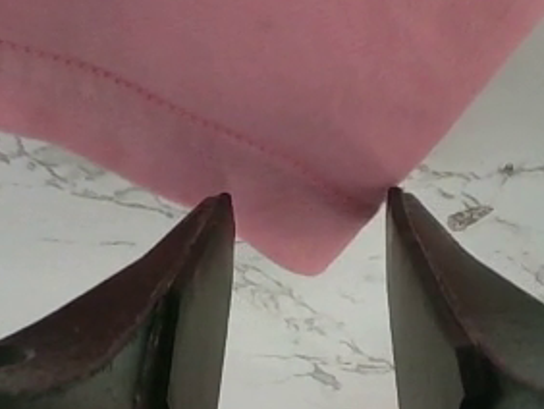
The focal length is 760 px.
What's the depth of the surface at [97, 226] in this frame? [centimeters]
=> 17.9 centimeters
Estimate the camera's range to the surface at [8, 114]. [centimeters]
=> 14.5 centimeters
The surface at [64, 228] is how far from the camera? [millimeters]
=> 181 millimeters
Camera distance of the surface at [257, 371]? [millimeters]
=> 218 millimeters
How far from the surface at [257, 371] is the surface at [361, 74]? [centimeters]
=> 10.9 centimeters
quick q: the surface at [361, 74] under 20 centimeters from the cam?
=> yes
